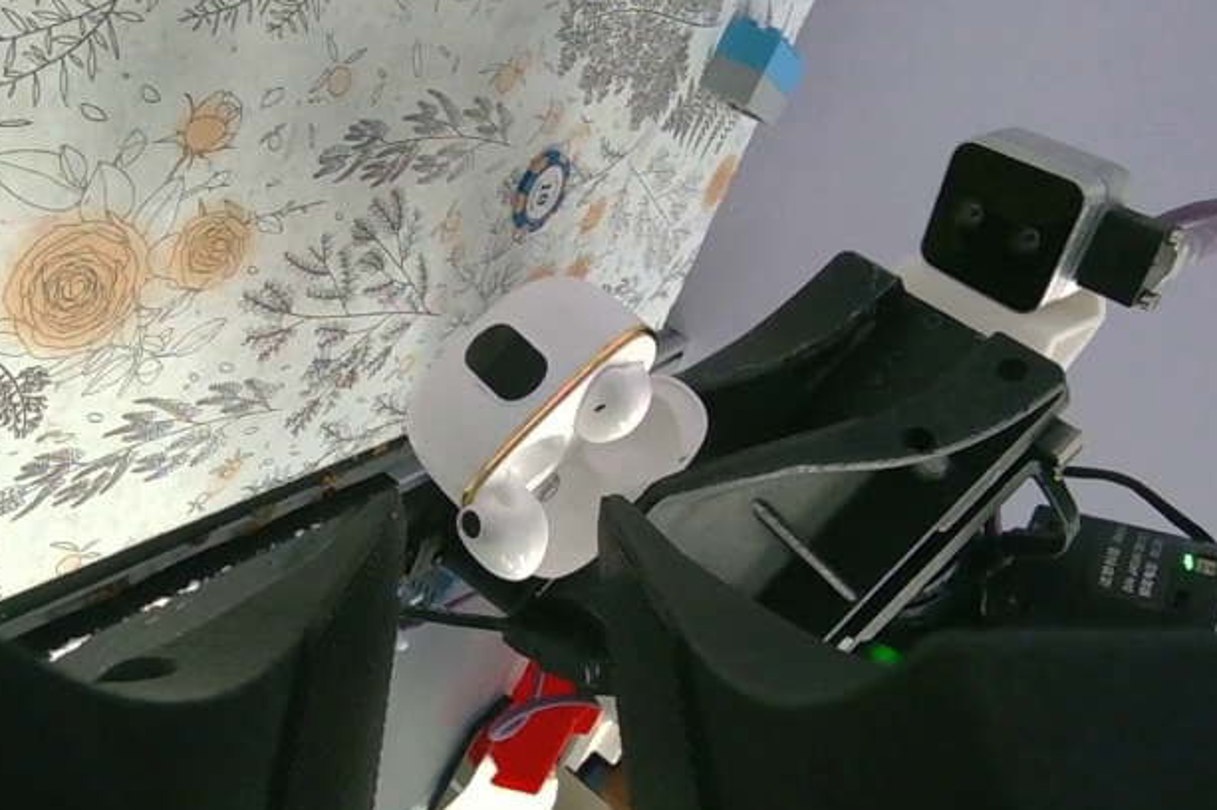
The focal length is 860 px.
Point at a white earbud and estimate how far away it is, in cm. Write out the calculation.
Pixel: (618, 396)
Edges: (613, 366), (613, 439)
Size in the image = 439 - 366 = 73 px
True size: about 1.5 cm
Depth = focal length * true size / size in the image = 860 * 1.5 / 73 = 17.7 cm
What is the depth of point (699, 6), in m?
0.431
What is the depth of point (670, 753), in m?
0.075
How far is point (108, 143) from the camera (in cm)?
21.1
